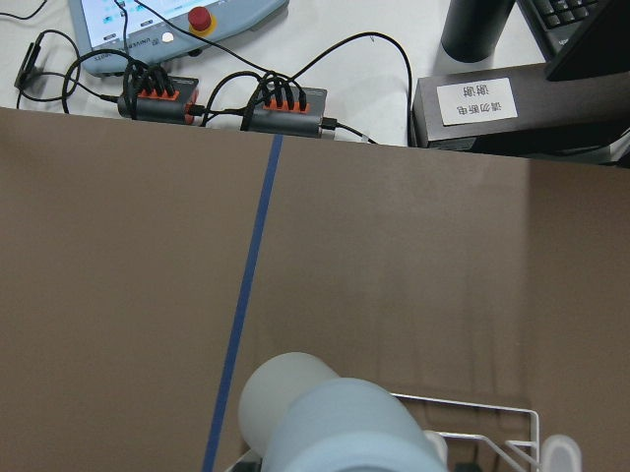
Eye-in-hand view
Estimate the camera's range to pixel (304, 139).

47.0 centimetres

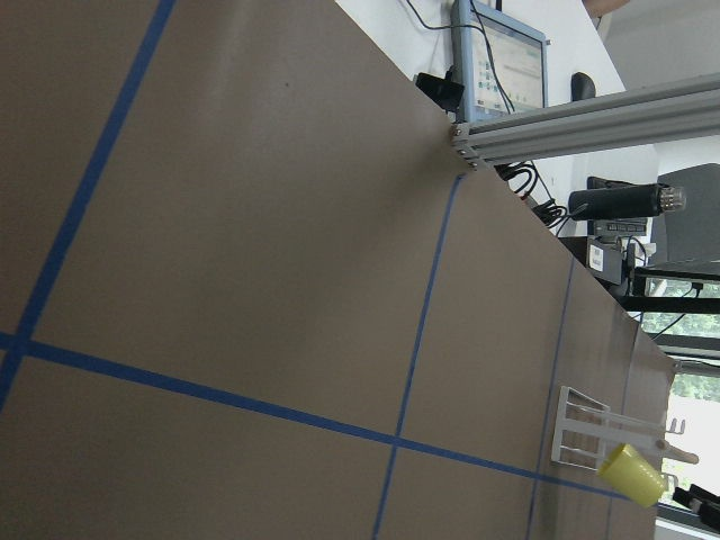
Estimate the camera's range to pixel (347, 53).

53.8 centimetres

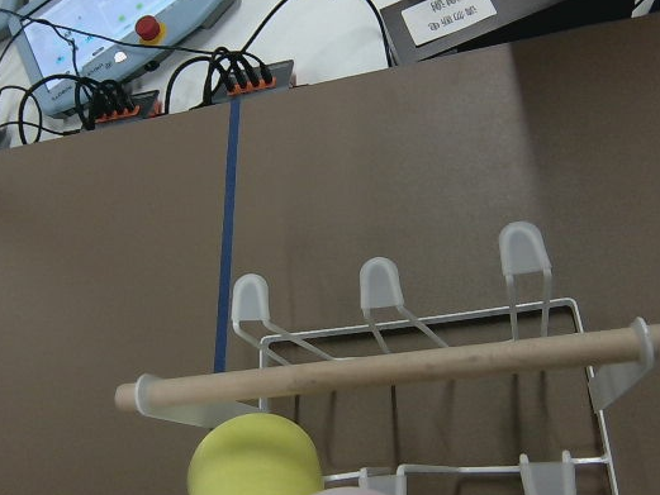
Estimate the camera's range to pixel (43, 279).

54.3 centimetres

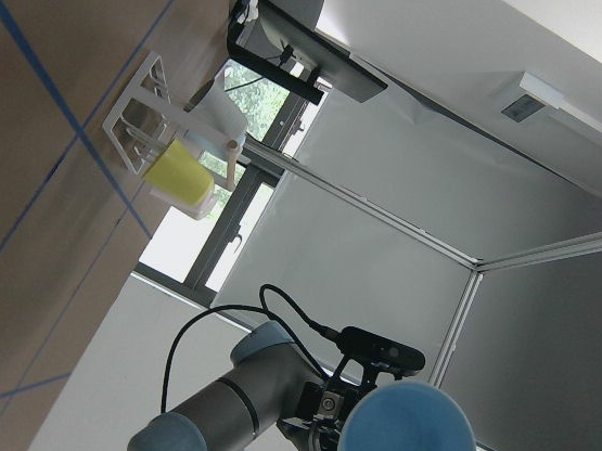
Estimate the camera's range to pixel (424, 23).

257.5 centimetres

